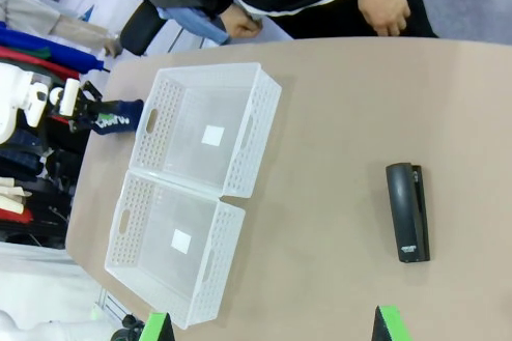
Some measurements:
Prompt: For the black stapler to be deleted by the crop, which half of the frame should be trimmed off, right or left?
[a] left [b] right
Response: b

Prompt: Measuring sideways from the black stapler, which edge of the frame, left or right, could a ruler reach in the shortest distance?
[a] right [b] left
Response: a

